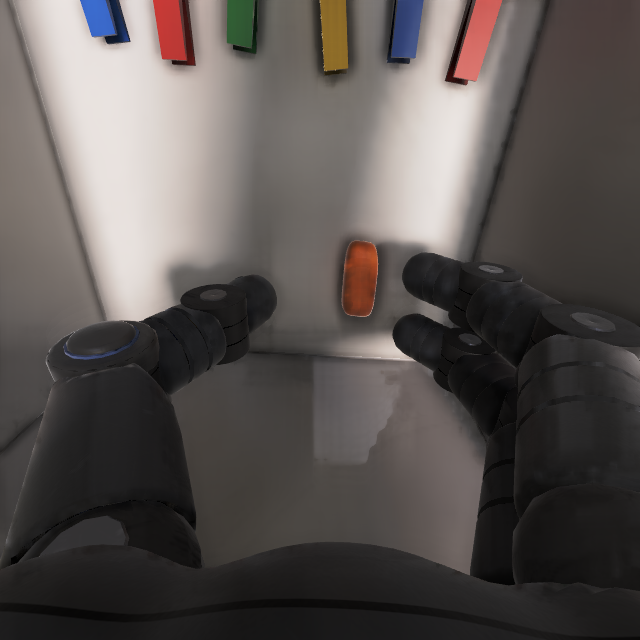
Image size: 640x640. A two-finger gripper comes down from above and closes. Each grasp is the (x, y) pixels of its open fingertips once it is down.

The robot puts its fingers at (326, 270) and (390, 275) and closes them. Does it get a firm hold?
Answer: Yes

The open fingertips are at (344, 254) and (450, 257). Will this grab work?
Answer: No

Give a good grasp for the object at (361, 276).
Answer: [[322, 273], [392, 276]]

